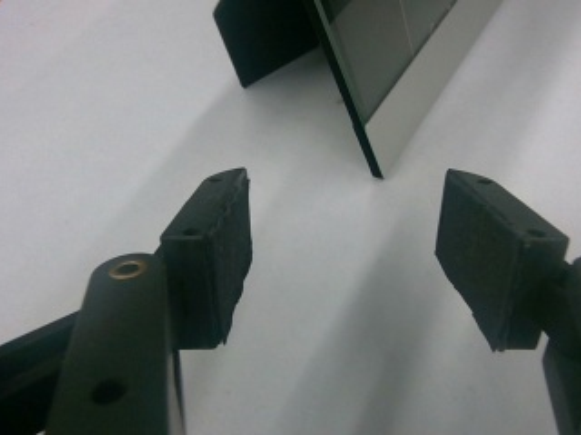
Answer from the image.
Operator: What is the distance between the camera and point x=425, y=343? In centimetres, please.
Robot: I'd estimate 12.3 centimetres.
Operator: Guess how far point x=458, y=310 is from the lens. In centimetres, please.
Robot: Point x=458, y=310 sits about 12.4 centimetres away.
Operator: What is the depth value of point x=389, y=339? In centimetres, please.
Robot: The camera is 12.6 centimetres from point x=389, y=339.
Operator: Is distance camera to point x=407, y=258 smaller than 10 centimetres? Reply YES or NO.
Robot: NO
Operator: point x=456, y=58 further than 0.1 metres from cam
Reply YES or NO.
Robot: YES
